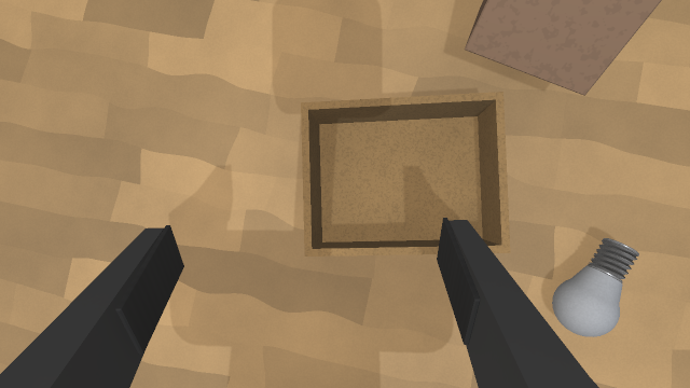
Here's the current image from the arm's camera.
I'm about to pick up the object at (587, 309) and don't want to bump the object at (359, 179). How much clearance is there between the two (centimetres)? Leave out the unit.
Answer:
3.1
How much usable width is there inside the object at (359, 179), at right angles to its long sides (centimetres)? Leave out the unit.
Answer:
5.5
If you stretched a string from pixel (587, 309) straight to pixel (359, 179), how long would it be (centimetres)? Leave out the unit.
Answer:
10.5
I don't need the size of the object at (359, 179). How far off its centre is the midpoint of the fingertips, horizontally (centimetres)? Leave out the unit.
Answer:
3.7
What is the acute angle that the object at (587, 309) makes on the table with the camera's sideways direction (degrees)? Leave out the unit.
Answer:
60
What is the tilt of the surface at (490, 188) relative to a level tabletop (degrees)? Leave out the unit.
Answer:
90
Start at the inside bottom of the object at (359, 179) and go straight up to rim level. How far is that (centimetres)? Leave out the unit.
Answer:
2.7
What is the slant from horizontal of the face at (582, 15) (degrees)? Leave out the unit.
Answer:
48
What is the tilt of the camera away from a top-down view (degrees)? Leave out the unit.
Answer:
6
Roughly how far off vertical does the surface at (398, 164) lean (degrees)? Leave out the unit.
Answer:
90
